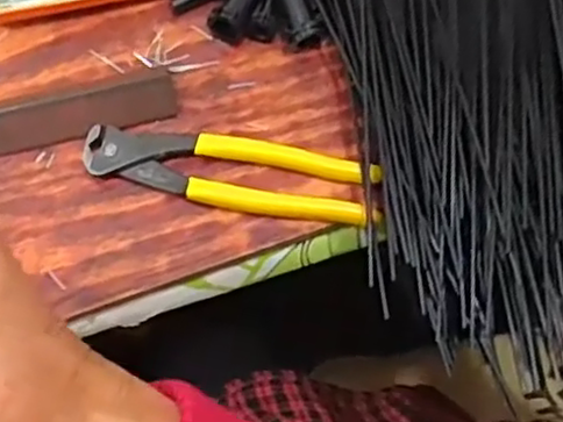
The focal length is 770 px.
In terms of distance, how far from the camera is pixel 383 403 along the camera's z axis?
694 mm

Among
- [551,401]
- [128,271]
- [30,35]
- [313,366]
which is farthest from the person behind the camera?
[313,366]

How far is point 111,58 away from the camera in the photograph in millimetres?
461

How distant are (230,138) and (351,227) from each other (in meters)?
0.086

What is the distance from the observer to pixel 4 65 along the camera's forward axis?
1.502 feet

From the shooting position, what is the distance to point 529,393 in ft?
2.046

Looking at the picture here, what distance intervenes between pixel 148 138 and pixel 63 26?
0.102 m

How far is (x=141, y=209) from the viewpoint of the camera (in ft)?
1.409

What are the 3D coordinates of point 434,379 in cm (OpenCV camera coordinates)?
(15.0, 16.6, 77.7)

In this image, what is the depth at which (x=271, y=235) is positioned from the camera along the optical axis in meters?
0.430

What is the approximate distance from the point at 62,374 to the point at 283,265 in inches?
10.28

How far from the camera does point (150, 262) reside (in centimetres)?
42.1

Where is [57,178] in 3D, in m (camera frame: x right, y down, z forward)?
(-0.127, -0.019, 0.433)

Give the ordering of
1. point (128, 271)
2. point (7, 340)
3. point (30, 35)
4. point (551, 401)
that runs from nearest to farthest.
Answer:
1. point (7, 340)
2. point (128, 271)
3. point (30, 35)
4. point (551, 401)

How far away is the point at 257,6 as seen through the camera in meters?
0.467

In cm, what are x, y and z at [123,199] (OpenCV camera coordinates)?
(-8.9, -0.7, 43.2)

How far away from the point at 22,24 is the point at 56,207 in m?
0.127

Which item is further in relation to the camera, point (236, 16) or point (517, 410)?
point (517, 410)

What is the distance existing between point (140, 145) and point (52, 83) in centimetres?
7.4

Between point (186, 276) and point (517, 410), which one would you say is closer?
point (186, 276)

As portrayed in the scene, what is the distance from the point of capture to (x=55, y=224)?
16.66 inches

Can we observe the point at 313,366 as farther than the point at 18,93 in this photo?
Yes

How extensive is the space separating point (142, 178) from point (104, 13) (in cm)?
12.2
